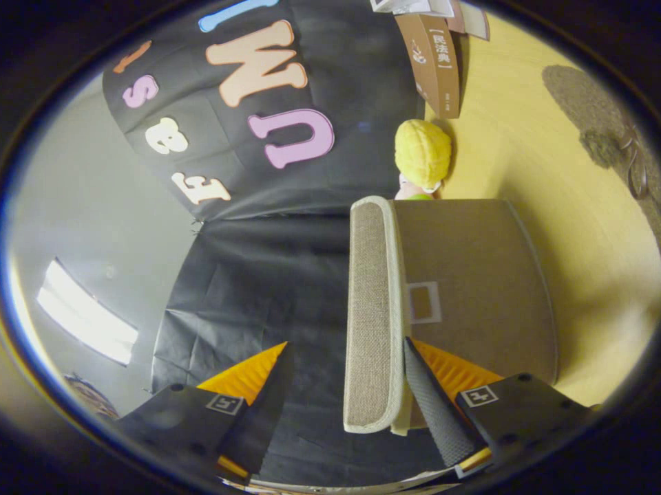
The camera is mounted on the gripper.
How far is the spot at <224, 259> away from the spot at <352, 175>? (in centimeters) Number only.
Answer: 82.2
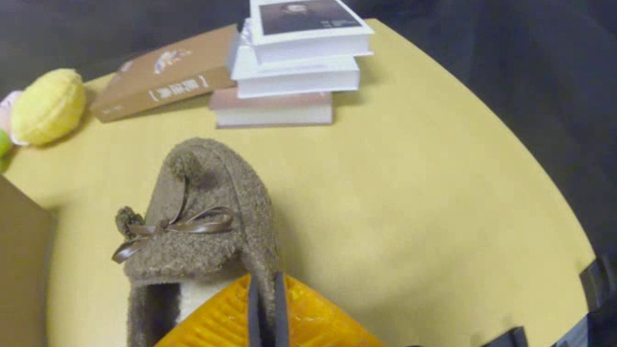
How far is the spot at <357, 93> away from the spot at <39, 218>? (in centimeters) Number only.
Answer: 48.0
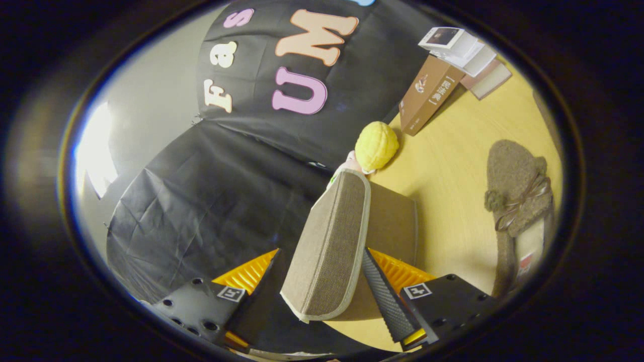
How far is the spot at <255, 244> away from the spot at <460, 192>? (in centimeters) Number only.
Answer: 77.8
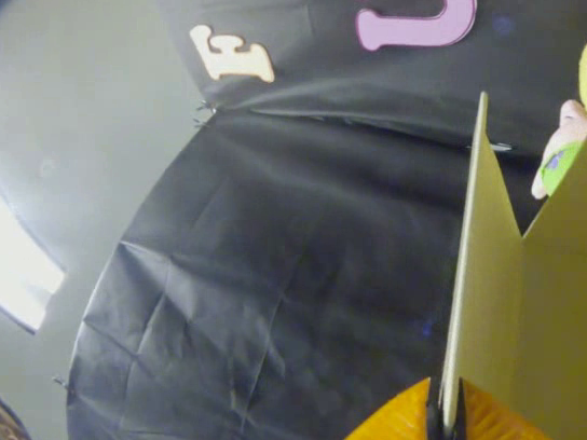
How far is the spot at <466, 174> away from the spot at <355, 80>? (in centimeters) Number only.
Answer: 47.2
